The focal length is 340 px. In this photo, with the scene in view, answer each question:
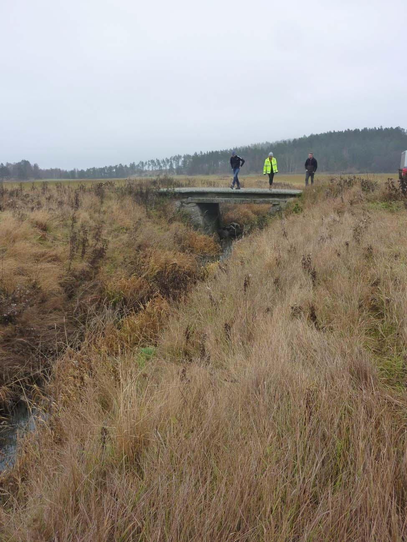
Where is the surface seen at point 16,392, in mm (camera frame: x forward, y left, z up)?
(4023, 2220, -1448)

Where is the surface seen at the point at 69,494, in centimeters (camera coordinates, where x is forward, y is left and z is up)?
(169, 67, -112)

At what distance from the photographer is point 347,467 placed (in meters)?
1.65

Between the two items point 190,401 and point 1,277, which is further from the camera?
point 1,277

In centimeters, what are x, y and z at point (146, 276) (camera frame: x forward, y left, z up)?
(808, 137, -13)

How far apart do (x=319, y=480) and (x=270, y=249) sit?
19.5 feet

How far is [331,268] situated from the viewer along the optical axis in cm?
511

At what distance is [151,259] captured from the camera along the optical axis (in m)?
8.66

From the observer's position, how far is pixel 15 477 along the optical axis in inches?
94.8

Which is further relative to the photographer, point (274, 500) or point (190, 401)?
point (190, 401)

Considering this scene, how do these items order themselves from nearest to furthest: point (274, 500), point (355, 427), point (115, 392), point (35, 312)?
point (274, 500) < point (355, 427) < point (115, 392) < point (35, 312)

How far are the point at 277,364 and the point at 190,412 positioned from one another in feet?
2.54

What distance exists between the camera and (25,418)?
4129 millimetres

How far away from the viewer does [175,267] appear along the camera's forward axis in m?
8.14

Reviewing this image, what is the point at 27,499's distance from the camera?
2096mm

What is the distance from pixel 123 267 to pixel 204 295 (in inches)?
146

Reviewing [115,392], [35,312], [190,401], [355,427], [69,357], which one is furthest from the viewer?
[35,312]

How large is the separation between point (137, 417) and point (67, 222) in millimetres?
10158

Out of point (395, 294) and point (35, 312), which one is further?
point (35, 312)

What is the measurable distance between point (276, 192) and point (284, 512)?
1475 centimetres

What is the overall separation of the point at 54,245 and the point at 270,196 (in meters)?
9.81

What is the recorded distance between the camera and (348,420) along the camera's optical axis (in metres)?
1.95

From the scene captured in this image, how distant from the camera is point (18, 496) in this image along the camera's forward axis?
2066 mm
